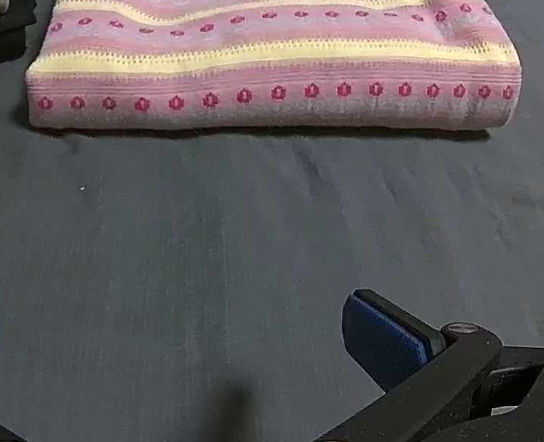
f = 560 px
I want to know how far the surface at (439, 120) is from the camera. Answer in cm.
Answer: About 26.4 cm from the camera.
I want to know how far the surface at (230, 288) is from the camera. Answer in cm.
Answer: About 19.8 cm from the camera.
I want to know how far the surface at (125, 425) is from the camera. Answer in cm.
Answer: About 15.9 cm from the camera.
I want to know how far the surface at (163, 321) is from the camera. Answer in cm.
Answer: About 18.5 cm from the camera.
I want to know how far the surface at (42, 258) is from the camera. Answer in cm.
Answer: About 19.4 cm from the camera.
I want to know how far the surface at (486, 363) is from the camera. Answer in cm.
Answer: About 8.5 cm from the camera.
